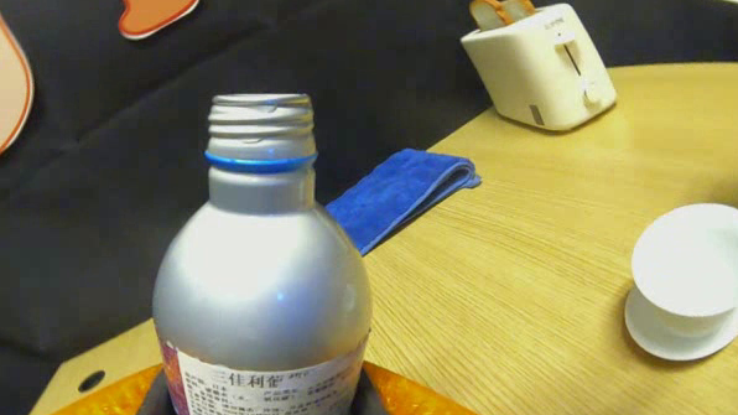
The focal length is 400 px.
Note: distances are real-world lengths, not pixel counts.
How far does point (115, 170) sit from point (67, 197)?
8.5 centimetres

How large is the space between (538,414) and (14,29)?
2.219ft

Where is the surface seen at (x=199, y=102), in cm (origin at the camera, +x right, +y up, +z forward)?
(-20.8, 15.4, 45.2)

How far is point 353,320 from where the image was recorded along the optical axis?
3.79 inches

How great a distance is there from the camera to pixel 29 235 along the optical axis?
15.87 inches

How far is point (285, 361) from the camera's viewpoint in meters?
0.084

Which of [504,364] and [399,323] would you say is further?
[399,323]

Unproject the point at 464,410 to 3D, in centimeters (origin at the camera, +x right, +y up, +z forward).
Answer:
(3.4, -7.0, 10.7)

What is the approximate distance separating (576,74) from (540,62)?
0.050 metres

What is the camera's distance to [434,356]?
0.239 m

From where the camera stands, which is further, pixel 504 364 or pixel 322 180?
pixel 322 180

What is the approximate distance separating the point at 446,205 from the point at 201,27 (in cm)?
38.3

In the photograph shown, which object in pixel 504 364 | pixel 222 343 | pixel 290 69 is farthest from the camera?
pixel 290 69

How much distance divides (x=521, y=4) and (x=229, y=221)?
1.723ft

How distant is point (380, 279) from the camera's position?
13.67 inches

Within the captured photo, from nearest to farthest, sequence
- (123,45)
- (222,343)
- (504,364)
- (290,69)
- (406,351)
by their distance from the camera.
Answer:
(222,343), (504,364), (406,351), (123,45), (290,69)

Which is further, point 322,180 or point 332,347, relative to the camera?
point 322,180

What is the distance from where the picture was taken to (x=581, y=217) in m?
0.299

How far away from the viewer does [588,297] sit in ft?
0.718

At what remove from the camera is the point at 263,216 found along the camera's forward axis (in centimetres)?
9.0

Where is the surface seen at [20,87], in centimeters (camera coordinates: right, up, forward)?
(-43.3, 18.4, 34.0)

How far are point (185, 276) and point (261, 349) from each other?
1.07 inches

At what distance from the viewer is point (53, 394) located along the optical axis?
378 millimetres
